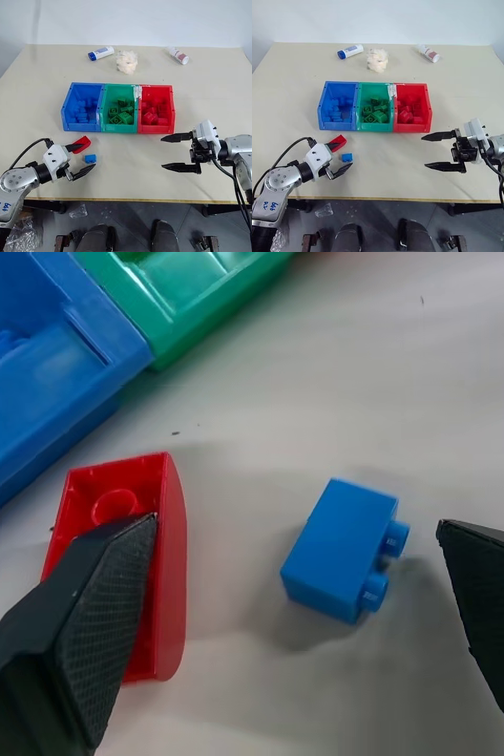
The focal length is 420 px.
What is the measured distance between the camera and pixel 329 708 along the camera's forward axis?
0.10 m

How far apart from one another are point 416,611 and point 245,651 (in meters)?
0.05

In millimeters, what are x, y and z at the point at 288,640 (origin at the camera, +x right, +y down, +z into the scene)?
(10, 36, 108)

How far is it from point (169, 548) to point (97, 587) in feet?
0.14

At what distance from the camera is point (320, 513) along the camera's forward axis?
111 millimetres

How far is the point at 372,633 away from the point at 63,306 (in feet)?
0.48

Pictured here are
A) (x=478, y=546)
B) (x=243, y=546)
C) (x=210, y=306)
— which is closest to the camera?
(x=478, y=546)

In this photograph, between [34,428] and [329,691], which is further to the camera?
[34,428]

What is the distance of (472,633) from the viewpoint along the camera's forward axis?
8.2 centimetres

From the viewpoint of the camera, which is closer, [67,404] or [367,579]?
[367,579]

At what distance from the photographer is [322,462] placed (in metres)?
0.14

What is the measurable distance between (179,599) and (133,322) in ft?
0.34

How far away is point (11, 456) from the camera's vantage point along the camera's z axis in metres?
0.13

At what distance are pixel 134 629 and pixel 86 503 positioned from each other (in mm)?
57

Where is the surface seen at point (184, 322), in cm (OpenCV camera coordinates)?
(-2.6, -7.1, 16.2)

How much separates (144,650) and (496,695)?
73 mm

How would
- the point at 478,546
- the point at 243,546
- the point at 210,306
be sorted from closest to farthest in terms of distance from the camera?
the point at 478,546 < the point at 243,546 < the point at 210,306

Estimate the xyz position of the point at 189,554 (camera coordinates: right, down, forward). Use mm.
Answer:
(-19, 16, 128)

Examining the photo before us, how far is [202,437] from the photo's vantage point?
0.16 metres

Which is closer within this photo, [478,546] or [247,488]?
[478,546]

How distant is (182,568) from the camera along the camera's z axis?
12.1 cm

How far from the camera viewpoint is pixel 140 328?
0.15 m

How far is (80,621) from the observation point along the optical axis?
0.06 m
